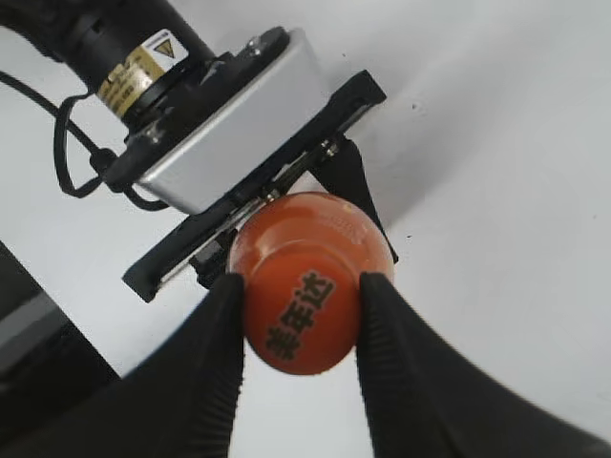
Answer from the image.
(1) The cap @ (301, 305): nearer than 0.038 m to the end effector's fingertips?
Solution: yes
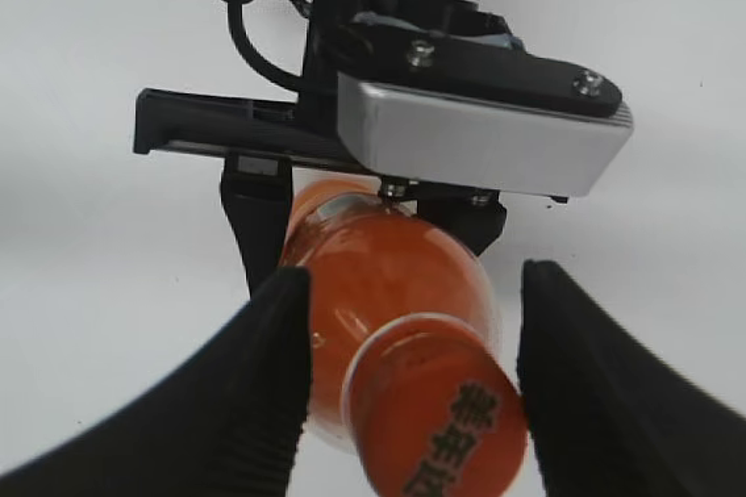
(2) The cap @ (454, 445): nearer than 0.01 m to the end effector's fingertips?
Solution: no
